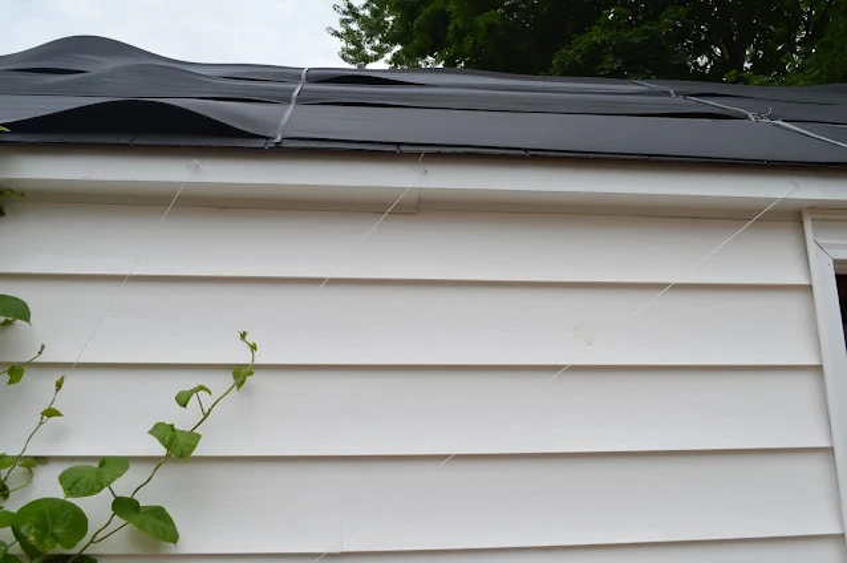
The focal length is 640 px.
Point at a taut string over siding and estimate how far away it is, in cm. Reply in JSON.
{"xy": [134, 263], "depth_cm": 127.9}
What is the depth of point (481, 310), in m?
1.332
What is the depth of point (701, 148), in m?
1.301
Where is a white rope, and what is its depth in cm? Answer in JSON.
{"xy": [619, 327], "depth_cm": 134.8}
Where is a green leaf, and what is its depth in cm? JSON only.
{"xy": [51, 523], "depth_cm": 109.6}
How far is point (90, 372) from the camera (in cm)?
124.8
